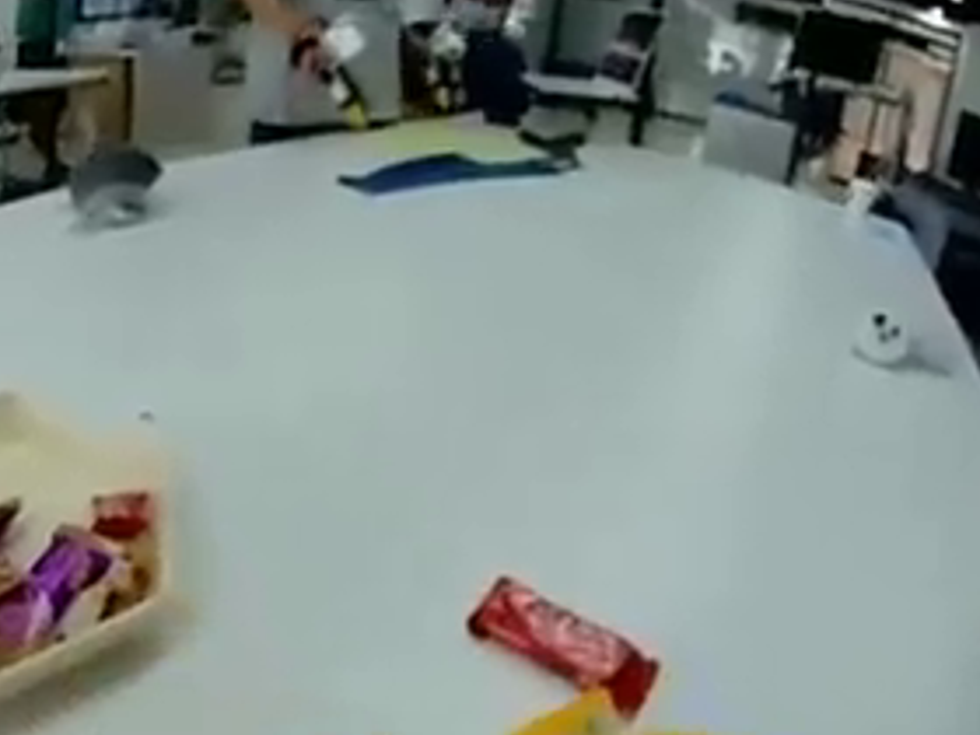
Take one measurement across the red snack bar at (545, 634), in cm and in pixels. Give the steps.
Actual span ≈ 8.2 cm
Edges: (481, 600), (648, 690)
Span in the image = √((648 - 481)² + (690 - 600)²) = 190 px
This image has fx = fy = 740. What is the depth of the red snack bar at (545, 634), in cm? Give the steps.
Distance from the camera = focal length · actual span / span in the image = 740 · 8.2 / 190 = 31.9 cm
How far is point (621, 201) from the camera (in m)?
1.157
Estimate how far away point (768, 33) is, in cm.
491.3
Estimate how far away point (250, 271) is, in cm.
66.6
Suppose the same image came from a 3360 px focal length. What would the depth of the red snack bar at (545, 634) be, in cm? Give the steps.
Distance from the camera = focal length · actual span / span in the image = 3360 · 8.2 / 190 = 145.0 cm
